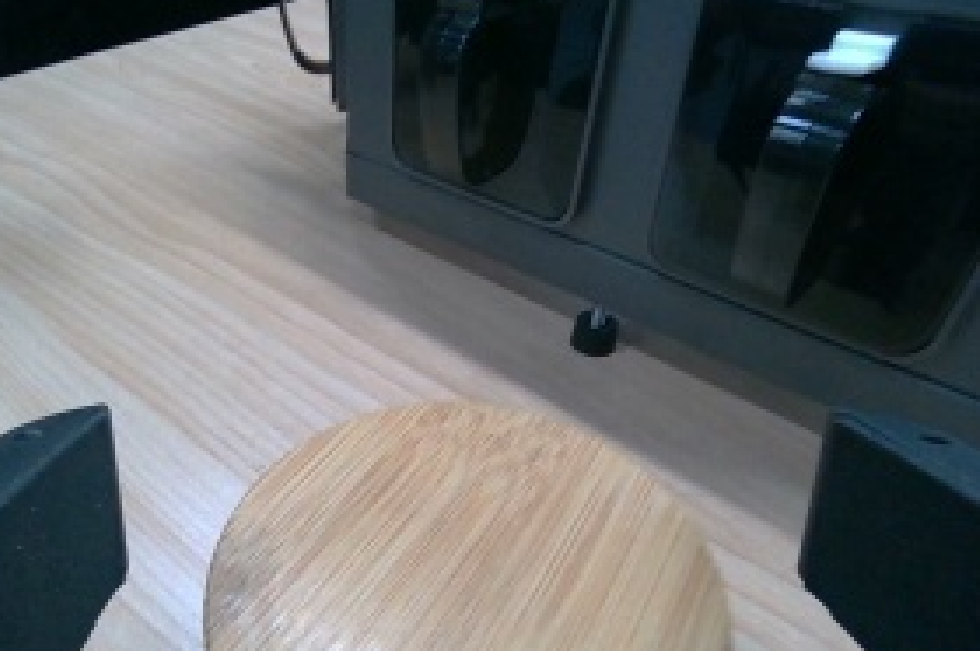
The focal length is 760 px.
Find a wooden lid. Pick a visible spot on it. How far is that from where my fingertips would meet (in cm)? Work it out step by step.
Where the fingertips would meet: at (453, 438), depth ≈ 11.2 cm
Wooden lid: at (470, 617), depth ≈ 9.5 cm
Forward = object depth - fingertip depth = 9.5 - 11.2 = -1.7 cm
Right of the fingertips ≈ 0.1 cm
Down from the fingertips ≈ 2.1 cm
Total distance = √(forward² + right² + down²) = √((-1.7)² + 0.1² + 2.1²) = 2.7 cm
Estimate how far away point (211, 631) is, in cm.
9.4
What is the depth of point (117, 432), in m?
0.246
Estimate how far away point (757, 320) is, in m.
0.225
